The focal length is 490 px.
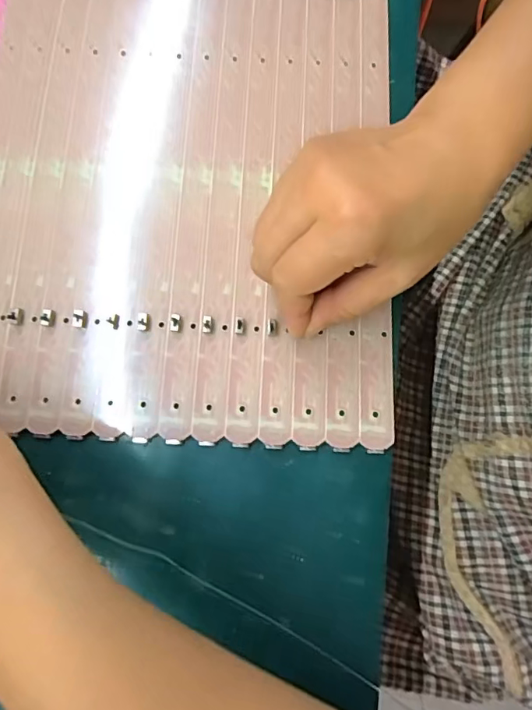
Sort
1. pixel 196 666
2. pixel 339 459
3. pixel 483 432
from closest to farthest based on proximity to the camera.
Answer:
pixel 196 666 < pixel 339 459 < pixel 483 432

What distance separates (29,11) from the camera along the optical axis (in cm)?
28.9

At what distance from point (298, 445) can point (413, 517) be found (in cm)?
14.3

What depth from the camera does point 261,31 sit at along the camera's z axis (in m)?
0.29

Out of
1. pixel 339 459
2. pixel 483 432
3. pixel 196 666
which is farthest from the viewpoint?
pixel 483 432

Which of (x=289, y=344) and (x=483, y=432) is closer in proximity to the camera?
(x=289, y=344)

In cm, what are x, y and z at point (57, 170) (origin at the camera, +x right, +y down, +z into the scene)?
(-12.1, -10.9, 27.5)

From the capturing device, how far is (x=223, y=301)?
0.27 m

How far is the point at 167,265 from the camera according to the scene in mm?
267

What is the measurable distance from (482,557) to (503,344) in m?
0.14

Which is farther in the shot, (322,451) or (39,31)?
(39,31)

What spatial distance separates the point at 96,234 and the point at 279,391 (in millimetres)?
135

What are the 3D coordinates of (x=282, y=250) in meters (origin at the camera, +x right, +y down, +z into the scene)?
(0.007, -0.048, 0.212)

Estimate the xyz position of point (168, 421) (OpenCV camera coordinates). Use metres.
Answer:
(-0.050, 0.032, 0.259)

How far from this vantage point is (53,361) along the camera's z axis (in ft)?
0.87

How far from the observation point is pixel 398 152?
20.0 centimetres

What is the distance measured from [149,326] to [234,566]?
0.13 m

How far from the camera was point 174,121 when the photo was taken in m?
0.28

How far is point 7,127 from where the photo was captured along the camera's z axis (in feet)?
0.91

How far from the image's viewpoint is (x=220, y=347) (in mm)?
262

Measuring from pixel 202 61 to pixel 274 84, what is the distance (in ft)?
0.15

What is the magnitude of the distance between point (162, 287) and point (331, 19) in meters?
0.20

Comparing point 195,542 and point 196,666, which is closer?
point 196,666
